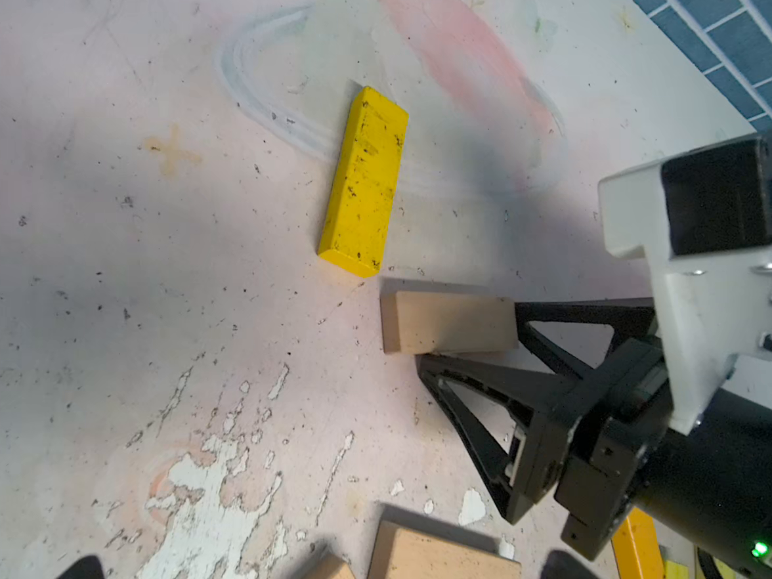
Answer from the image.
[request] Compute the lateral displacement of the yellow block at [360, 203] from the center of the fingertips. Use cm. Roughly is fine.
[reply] 2 centimetres right
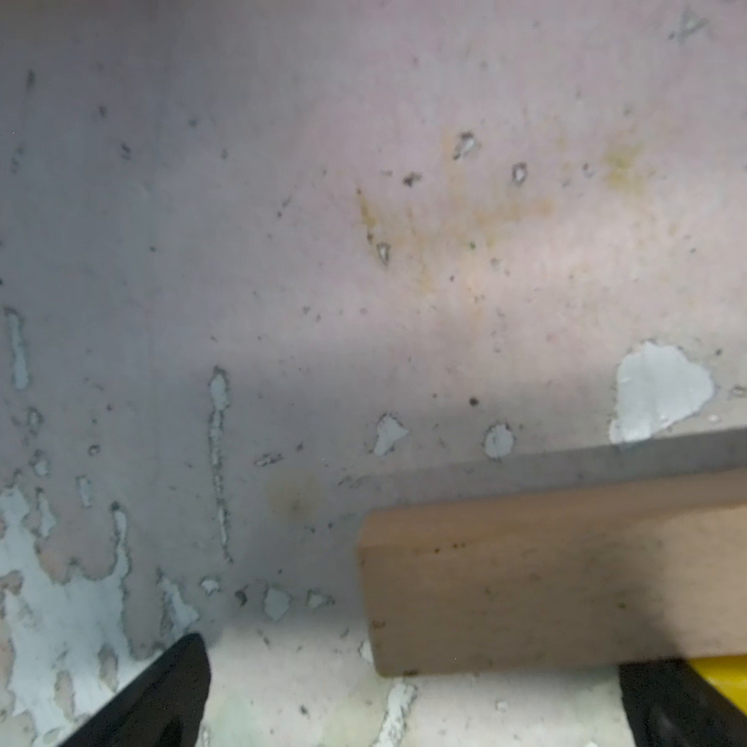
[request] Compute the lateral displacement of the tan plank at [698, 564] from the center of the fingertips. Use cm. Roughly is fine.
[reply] 5 centimetres right
